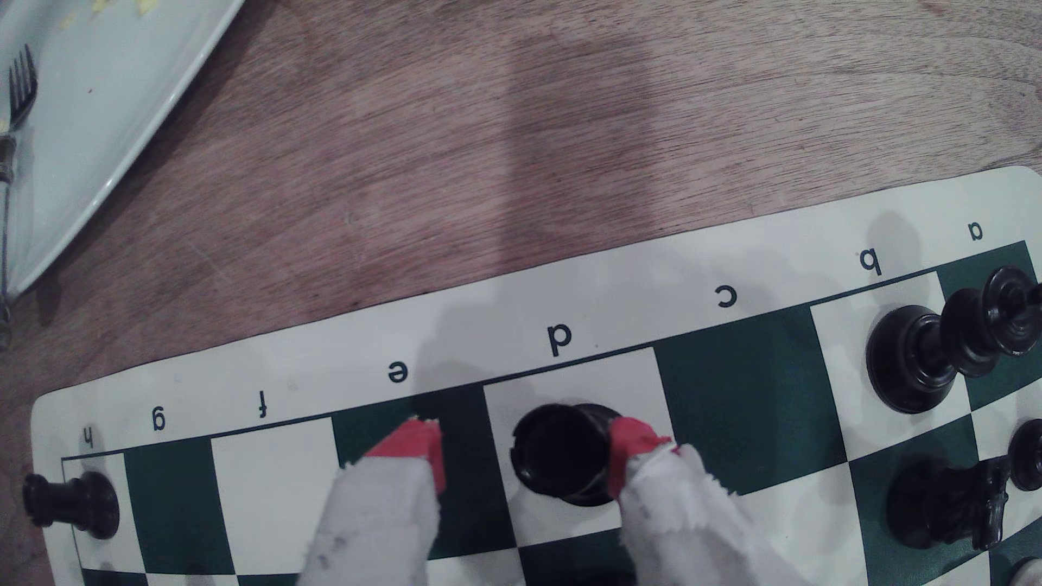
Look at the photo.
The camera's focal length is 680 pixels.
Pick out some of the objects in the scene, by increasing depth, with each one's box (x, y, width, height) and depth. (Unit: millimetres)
black chess pawn: [886, 456, 125, 95]; 111 mm
black chess pawn: [866, 266, 176, 147]; 120 mm
black chess pawn: [22, 472, 97, 67]; 136 mm
green and white chessboard: [31, 168, 1011, 418]; 141 mm
white plate: [0, 0, 243, 297]; 180 mm

